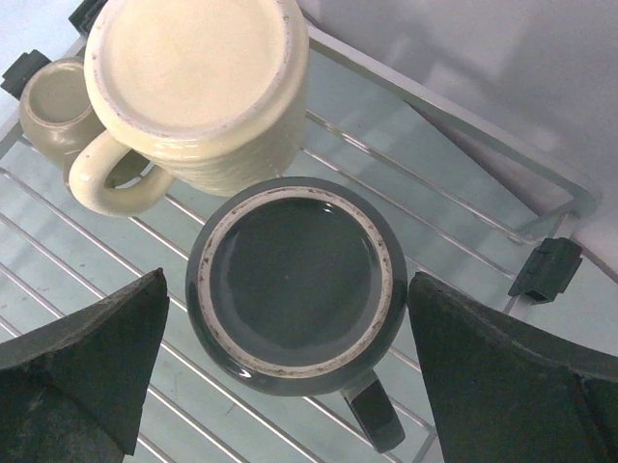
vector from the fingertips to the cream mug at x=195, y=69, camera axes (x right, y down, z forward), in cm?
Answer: (-3.9, -8.6, 2.8)
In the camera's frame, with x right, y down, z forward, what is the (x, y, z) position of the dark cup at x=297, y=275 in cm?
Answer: (0.2, 1.5, 13.9)
